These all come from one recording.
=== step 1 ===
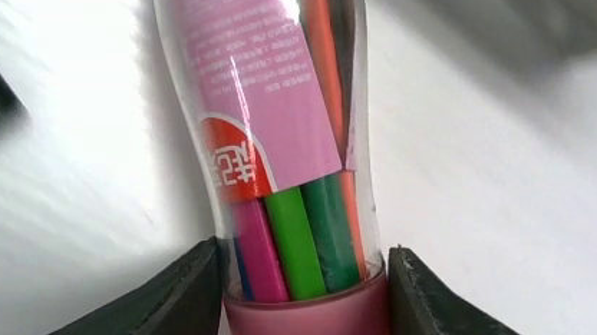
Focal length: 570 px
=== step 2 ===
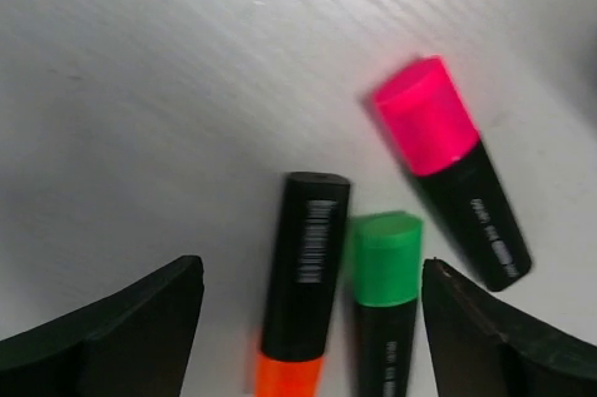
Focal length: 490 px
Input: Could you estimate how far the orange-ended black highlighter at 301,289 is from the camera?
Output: 178 mm
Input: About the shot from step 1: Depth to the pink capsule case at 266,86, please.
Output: 119 mm
